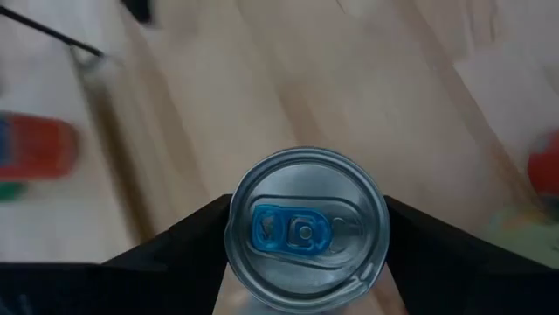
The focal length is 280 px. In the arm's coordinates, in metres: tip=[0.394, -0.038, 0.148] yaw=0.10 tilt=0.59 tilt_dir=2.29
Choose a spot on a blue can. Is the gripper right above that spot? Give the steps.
Blue can: at (306, 229)
Going straight down, the gripper lands at: (307, 209)
Offset right in the image: about 0.007 m
Offset up in the image: about -0.005 m
Image right, in the arm's axes = (cos(yaw), sin(yaw)) = (cos(0.10), sin(0.10)) = (0.995, 0.100)
Image up, in the arm's axes = (-sin(yaw), cos(yaw)) = (-0.100, 0.995)
Move = offset right * image right + offset up * image up = 0.007 * (0.995, 0.100) + (-0.005) * (-0.100, 0.995) = (0.007, -0.004) m
Target = tip + move = (0.394, -0.038) + (0.007, -0.004) = (0.401, -0.042) m
Length of the move = sqrt(0.007^2 + (-0.004)^2) = 0.008 m
Lined up (within 0.02 m)? 0.008 < 0.02, so yes
